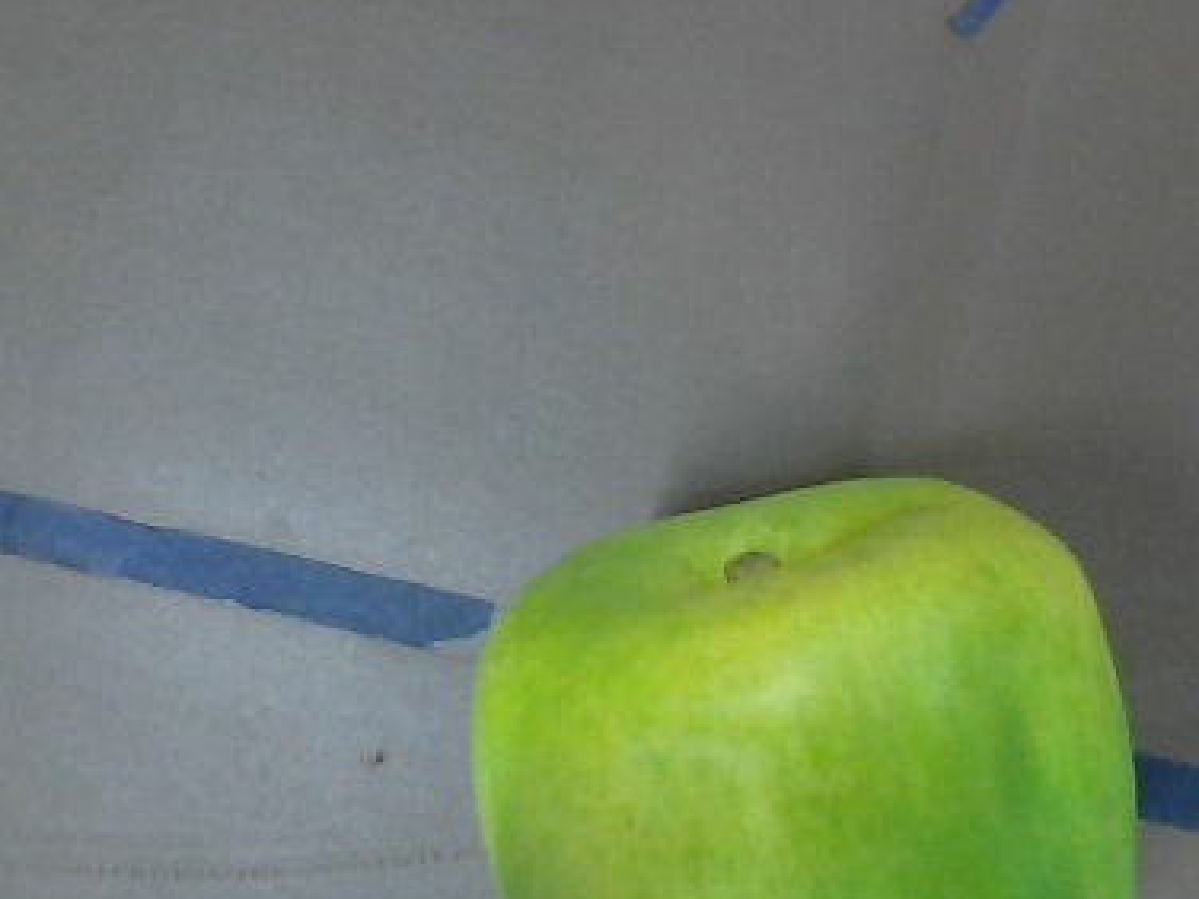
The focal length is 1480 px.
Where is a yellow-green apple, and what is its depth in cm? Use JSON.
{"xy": [798, 801], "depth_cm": 15.5}
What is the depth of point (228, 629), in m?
0.234
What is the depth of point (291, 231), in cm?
22.1
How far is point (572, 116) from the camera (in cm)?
21.2
